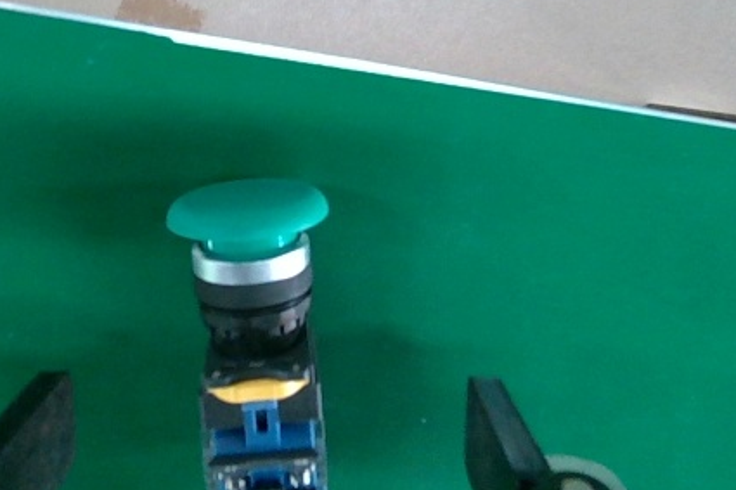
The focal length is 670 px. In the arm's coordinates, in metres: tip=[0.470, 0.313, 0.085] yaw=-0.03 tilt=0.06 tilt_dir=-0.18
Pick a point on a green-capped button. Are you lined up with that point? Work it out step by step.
Green-capped button: pixel (253, 340)
Spot straight below the gripper: (275, 394)
Gap right in the image ≈ -0.005 m
Gap up in the image ≈ 0.019 m
Image right, in the arm's axes = (cos(yaw), sin(yaw)) = (cos(-0.03), sin(-0.03)) = (1.000, -0.030)
Image up, in the arm's axes = (-sin(yaw), cos(yaw)) = (0.030, 1.000)
Move = gap right × image right + gap up × image up = -0.005 × (1.000, -0.030) + 0.019 × (0.030, 1.000) = (-0.004, 0.019) m
Target = tip + move = (0.470, 0.313) + (-0.004, 0.019) = (0.466, 0.332) m
Length of the move = √((-0.004)² + 0.019²) = 0.019 m
Lined up (within 0.02 m)? 0.019 < 0.02, so yes
